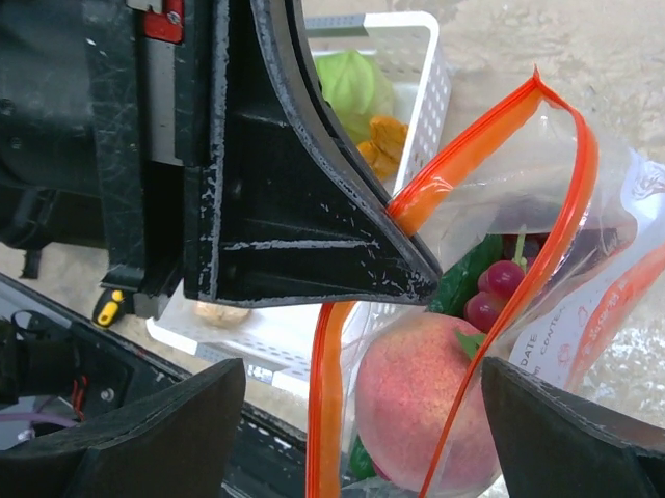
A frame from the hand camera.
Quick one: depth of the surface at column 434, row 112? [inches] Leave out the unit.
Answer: 14.3
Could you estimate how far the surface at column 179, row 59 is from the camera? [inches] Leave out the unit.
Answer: 4.0
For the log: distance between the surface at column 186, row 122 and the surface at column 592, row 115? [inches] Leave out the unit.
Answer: 13.5
